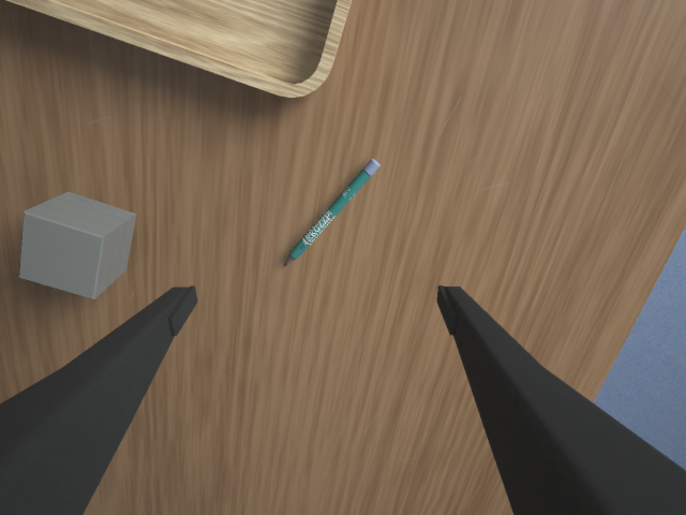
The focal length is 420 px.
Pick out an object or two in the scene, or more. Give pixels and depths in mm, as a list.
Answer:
- pen [333, 210]: 280 mm
- cube [75, 244]: 247 mm

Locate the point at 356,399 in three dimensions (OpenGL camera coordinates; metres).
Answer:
(0.011, -0.121, -0.355)

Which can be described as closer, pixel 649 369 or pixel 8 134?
pixel 8 134

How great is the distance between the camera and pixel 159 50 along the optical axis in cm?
22.6

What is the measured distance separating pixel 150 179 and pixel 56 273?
0.263 feet

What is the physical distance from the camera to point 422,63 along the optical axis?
0.252 metres

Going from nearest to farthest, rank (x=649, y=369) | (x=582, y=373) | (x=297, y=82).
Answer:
(x=297, y=82)
(x=582, y=373)
(x=649, y=369)

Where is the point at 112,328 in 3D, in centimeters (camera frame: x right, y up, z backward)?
(-17.9, -5.5, -32.4)

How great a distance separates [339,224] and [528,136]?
13.6 cm

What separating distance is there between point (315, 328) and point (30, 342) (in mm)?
224

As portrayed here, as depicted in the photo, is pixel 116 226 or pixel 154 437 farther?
pixel 154 437

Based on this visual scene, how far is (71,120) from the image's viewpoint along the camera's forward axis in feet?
0.859

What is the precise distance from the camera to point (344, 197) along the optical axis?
27.6 centimetres

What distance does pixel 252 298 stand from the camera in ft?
1.032

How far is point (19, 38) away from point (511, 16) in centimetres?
28.6

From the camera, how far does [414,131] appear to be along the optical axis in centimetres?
26.7

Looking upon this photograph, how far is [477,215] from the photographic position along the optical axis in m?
0.290

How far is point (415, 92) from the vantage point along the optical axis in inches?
10.16
